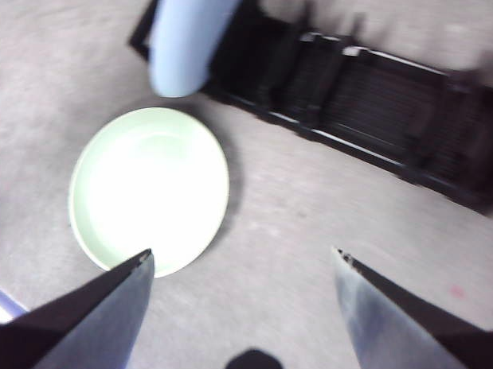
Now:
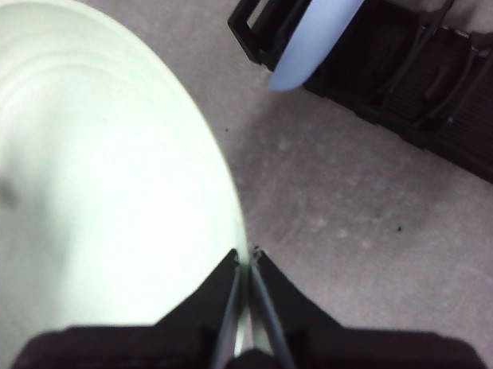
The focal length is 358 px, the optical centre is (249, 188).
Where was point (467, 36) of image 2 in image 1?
[338, 40]
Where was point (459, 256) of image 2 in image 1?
[354, 233]
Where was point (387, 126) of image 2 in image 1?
[282, 125]
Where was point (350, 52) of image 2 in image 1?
[245, 63]
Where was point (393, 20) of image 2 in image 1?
[278, 33]
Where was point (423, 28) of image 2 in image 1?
[295, 35]
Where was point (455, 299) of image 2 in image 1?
hidden
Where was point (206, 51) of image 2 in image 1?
[123, 74]
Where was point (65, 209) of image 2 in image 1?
out of view
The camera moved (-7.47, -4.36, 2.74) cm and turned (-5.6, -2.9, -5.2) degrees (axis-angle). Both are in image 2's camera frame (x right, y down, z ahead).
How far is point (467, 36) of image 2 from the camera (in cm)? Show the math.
In image 1: (338, 40)
Lens distortion: small
With the camera's turn undone = (338, 40) rotated by (5.6, 2.9, 5.2) degrees = (378, 5)
Parallax in x = 378 - 467 = -89 px
Pixels from centre = 378 - 249 = 129 px
Depth = (focal length * move right - pixels from centre * move ahead) / parallax = (358 * (-7.47) - 129 * 2.74) / (-89) = (-2674.26 - 353.46) / (-89) = -3027.72 / (-89) = 34.0 cm
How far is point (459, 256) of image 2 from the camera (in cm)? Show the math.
In image 1: (354, 233)
Lens distortion: small
With the camera's turn undone = (354, 233) rotated by (5.6, 2.9, 5.2) degrees = (370, 208)
Parallax in x = 370 - 459 = -89 px
Pixels from centre = 370 - 249 = 121 px
Depth = (focal length * move right - pixels from centre * move ahead) / parallax = (358 * (-7.47) - 121 * 2.74) / (-89) = (-2674.26 - 331.54) / (-89) = -3005.8 / (-89) = 33.8 cm
